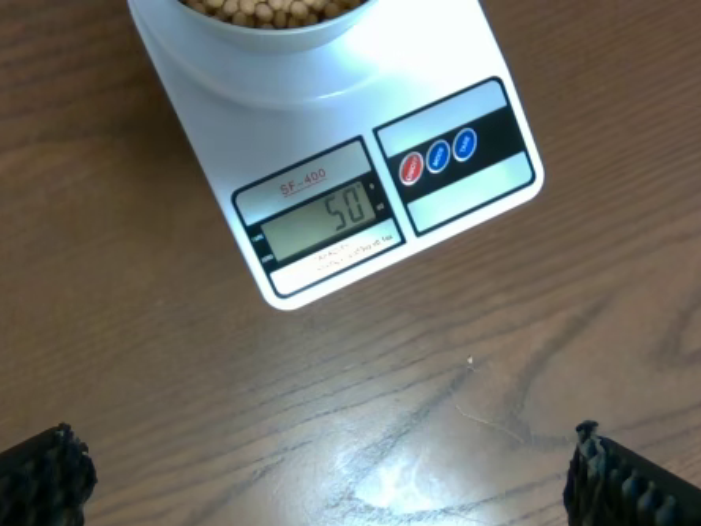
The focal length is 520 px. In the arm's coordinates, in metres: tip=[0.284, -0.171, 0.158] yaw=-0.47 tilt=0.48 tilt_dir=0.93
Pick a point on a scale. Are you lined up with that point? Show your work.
Scale: at (362, 141)
Going straight down, the gripper lands at: (300, 357)
Gap right in the image ≈ 0.027 m
Gap up in the image ≈ 0.104 m
Image right, in the arm's axes = (cos(yaw), sin(yaw)) = (cos(-0.47), sin(-0.47)) = (0.892, -0.453)
Image up, in the arm's axes = (-sin(yaw), cos(yaw)) = (0.453, 0.892)
Move = gap right · image right + gap up · image up = 0.027 · (0.892, -0.453) + 0.104 · (0.453, 0.892) = (0.071, 0.081) m
Goal = tip + move = (0.284, -0.171) + (0.071, 0.081) = (0.355, -0.090) m
Length of the move = √(0.071² + 0.081²) = 0.108 m
Lined up (within 0.02 m)? 0.108 ≥ 0.02, so no
